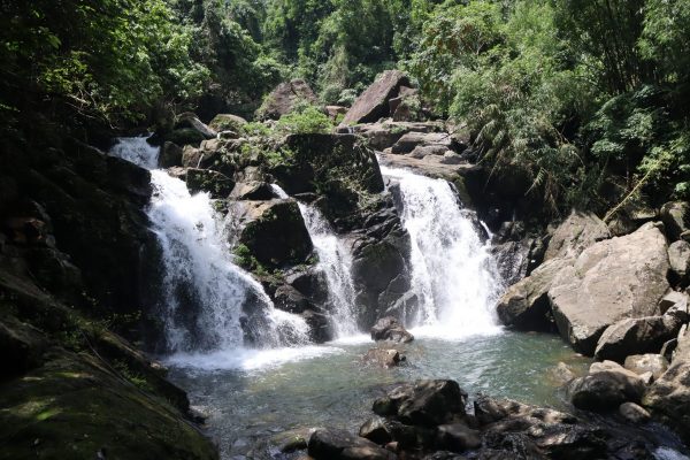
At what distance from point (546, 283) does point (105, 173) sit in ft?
44.6

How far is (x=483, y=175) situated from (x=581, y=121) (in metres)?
4.30

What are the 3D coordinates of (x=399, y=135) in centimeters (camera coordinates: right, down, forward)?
(310, -539, 2828)

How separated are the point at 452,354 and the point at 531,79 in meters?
11.9

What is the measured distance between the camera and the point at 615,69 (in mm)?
17469

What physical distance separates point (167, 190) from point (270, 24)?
38.5 m

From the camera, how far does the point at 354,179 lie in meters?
19.4

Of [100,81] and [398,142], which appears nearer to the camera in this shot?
[100,81]

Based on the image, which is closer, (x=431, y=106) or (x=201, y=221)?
(x=201, y=221)

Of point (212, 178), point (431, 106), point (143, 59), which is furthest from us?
point (431, 106)

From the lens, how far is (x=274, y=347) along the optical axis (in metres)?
14.5

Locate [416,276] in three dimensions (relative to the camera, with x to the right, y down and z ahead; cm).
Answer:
(258, 167, 1786)

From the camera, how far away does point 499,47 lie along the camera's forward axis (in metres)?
23.8

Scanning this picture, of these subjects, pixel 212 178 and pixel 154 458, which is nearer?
pixel 154 458

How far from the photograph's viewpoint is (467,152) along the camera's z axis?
2428 cm

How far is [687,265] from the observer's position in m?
12.4

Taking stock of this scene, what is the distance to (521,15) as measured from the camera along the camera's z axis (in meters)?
23.2

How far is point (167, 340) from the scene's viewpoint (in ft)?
44.7

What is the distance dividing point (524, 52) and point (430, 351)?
527 inches

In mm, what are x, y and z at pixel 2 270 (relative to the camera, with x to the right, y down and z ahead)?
(-5001, 597, 7273)

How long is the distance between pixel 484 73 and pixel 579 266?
9332 mm

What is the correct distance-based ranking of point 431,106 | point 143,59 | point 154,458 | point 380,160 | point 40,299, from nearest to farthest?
point 154,458
point 40,299
point 143,59
point 380,160
point 431,106

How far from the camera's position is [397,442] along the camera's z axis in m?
7.53
